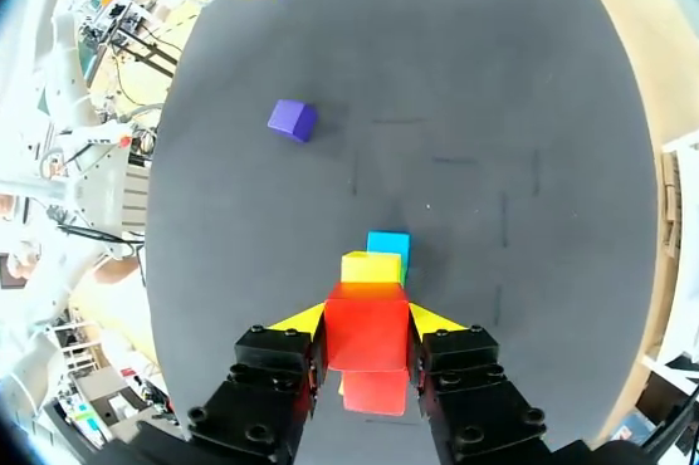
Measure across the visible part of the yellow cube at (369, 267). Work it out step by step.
Physical size ~ 3.1 cm
Edges: (341, 267), (400, 267)
Size in the image = 400 - 341 = 59 px
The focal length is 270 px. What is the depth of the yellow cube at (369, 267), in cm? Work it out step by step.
Depth = focal length * physical size / size in the image = 270 * 3.1 / 59 = 14.2 cm
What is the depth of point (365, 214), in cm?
23.1
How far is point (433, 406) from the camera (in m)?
0.055
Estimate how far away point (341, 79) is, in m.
0.244
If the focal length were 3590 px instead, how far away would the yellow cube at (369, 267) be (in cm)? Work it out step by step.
Depth = focal length * physical size / size in the image = 3590 * 3.1 / 59 = 188.6 cm
